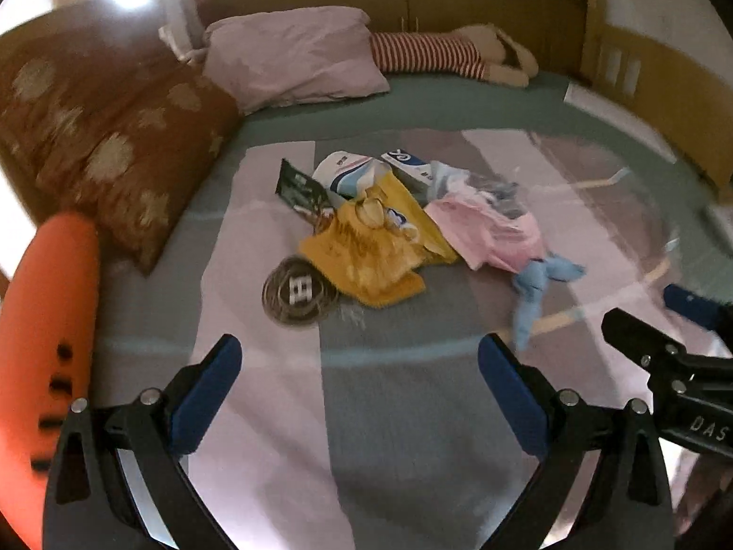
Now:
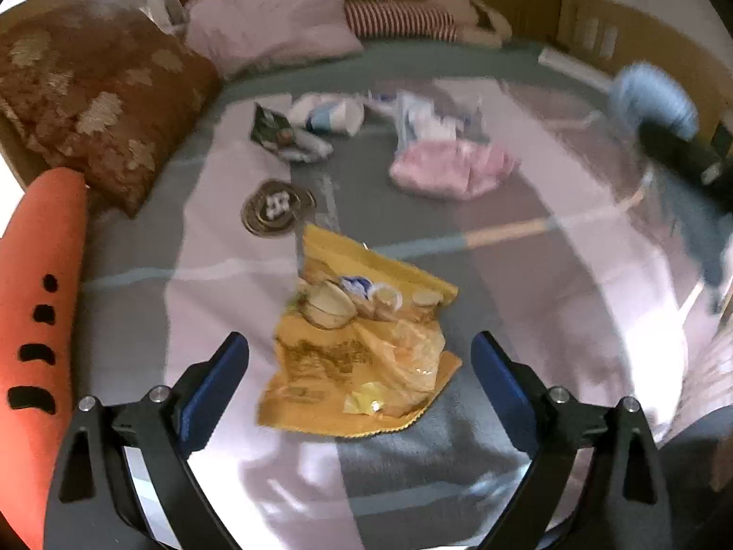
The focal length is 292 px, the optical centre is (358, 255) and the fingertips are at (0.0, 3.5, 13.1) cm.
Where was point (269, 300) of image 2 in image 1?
[291, 402]
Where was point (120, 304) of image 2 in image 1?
[137, 373]
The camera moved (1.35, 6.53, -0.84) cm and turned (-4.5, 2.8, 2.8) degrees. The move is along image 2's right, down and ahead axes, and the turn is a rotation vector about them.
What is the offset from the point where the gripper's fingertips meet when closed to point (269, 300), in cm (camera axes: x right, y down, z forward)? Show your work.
In image 1: (291, 402)
Lens distortion: too large to triangulate
Depth by eye ≈ 22.2 cm
Right of the camera ≈ -7.1 cm
Down from the camera ≈ 3.5 cm
Offset = (right, down, depth) - fingertips = (-7.1, 3.5, 22.2) - (0.0, 3.5, 13.1) = (-7.1, 0.0, 9.1) cm
Between the fingers? no
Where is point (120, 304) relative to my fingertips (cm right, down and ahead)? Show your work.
In image 1: (137, 373)
Lens distortion: too large to triangulate
Depth by eye ≈ 22.0 cm
Right of the camera ≈ -24.2 cm
Down from the camera ≈ 5.0 cm
Offset = (right, down, depth) - fingertips = (-24.2, 5.0, 22.0) - (0.0, 3.5, 13.1) = (-24.2, 1.5, 8.9) cm
Between the fingers? no
